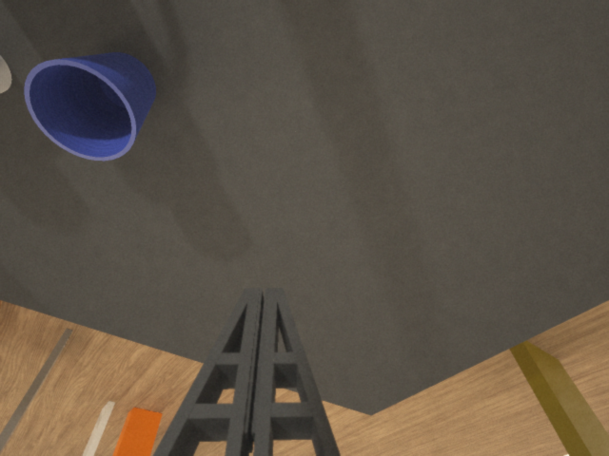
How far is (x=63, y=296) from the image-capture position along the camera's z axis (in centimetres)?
45.6

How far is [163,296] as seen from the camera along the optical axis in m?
0.462

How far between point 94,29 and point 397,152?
281mm

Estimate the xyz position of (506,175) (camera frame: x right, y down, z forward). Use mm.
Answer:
(218, -57, 350)

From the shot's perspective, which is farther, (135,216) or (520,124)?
(135,216)

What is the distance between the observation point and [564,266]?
44.5 cm

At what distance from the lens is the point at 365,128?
1.026ft

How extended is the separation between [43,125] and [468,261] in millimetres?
467

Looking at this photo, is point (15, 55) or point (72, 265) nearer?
point (15, 55)

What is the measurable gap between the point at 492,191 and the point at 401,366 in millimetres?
388

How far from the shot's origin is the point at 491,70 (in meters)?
0.283

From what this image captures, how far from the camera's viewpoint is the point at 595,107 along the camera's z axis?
306mm

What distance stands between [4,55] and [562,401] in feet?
7.098

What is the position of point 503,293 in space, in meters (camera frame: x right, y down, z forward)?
(0.294, 0.096, 0.478)

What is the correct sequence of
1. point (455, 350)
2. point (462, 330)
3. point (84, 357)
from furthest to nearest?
1. point (84, 357)
2. point (455, 350)
3. point (462, 330)

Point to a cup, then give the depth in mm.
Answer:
[90,103], 267 mm

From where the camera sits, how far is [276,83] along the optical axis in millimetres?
284

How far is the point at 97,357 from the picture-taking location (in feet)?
5.882
